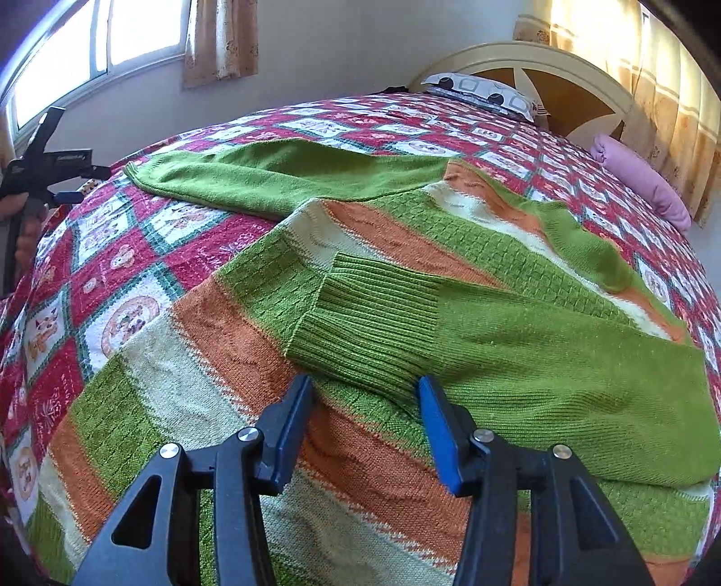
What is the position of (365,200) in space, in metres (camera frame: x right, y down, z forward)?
(0.002, -0.090, 0.214)

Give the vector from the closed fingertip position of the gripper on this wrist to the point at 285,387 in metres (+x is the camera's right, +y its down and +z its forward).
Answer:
(-0.035, -0.003, -0.015)

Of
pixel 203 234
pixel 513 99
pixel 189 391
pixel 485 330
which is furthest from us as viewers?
pixel 513 99

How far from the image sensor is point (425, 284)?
0.498 ft

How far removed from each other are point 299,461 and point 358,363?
48mm

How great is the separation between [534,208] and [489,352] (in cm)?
21.2

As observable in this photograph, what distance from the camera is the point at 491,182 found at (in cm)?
25.0

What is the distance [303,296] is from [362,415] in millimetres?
72

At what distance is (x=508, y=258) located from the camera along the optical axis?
18.1 cm

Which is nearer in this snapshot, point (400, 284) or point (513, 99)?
point (400, 284)

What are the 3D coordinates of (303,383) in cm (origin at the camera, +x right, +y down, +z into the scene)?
(-2.3, 2.8, 10.4)

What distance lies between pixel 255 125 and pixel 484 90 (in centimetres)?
114.2

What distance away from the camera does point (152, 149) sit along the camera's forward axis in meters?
0.386

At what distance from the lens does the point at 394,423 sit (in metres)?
0.107

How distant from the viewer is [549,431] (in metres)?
0.097

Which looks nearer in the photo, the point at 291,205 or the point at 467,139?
the point at 291,205

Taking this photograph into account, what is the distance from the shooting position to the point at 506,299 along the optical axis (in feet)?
0.500

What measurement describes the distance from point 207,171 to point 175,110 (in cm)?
121.4

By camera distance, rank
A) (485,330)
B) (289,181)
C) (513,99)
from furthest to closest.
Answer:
(513,99), (289,181), (485,330)

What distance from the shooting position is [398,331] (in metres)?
0.132

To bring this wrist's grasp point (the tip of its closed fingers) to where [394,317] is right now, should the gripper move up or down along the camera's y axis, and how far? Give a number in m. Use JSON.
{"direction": "up", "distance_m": 0.033}

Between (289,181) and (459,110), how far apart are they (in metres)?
0.925

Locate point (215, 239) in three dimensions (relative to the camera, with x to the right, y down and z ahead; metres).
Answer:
(-0.115, -0.056, 0.188)

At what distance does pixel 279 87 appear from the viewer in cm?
115.3

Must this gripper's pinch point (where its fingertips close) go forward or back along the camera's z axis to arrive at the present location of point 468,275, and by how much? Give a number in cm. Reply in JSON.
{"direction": "forward", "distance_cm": 4.2}

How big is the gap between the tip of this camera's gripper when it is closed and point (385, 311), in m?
0.039

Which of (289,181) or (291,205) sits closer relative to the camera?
(291,205)
